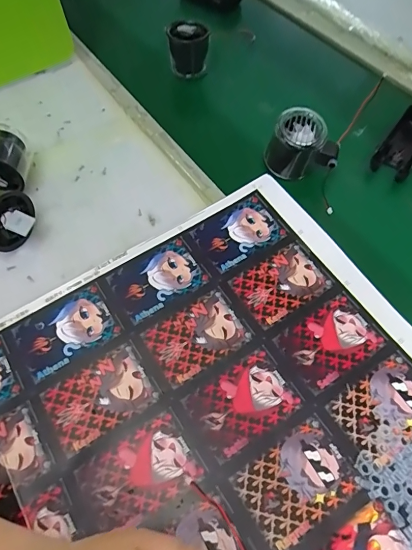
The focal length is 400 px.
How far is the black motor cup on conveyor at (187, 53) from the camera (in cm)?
56.2
